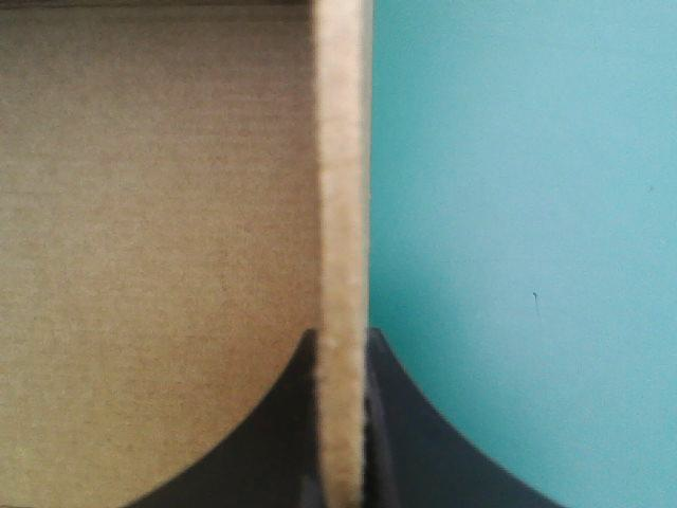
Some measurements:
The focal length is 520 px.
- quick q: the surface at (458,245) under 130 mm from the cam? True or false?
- false
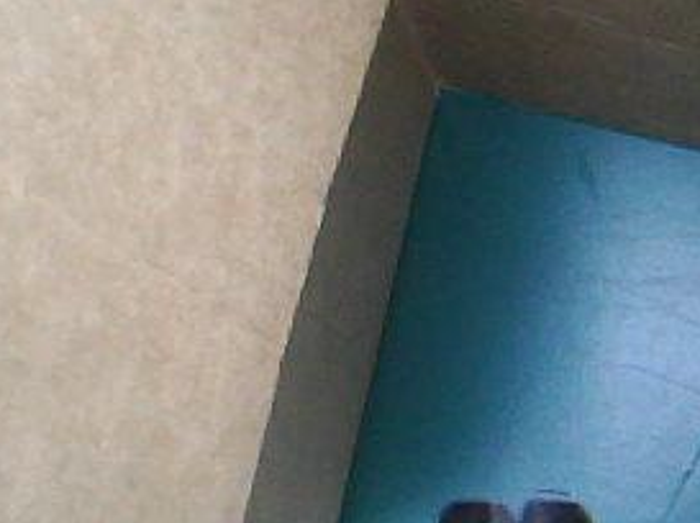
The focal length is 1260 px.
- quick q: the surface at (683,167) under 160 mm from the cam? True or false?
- false
